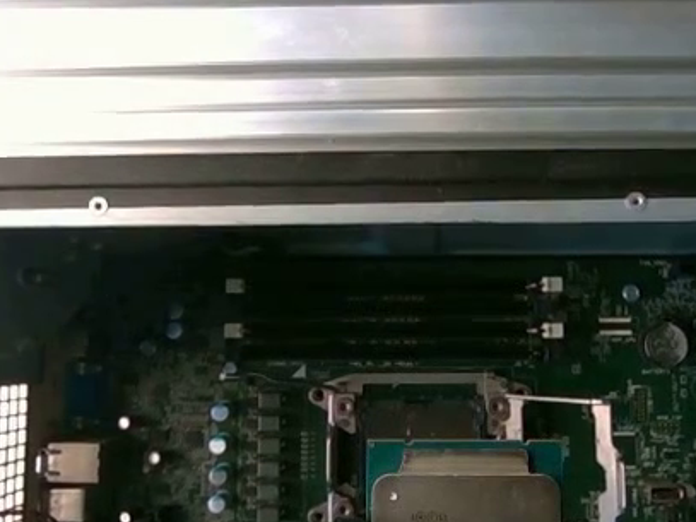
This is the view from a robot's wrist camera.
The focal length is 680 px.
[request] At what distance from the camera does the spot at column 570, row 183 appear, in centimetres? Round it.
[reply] about 17 centimetres
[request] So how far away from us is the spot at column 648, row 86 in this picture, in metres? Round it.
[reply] about 0.33 metres
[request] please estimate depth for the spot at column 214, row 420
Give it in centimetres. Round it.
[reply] about 32 centimetres
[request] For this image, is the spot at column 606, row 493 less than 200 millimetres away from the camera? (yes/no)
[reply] no
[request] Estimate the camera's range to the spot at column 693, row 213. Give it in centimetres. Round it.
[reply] about 16 centimetres
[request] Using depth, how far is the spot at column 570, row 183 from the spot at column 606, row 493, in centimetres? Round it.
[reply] about 14 centimetres
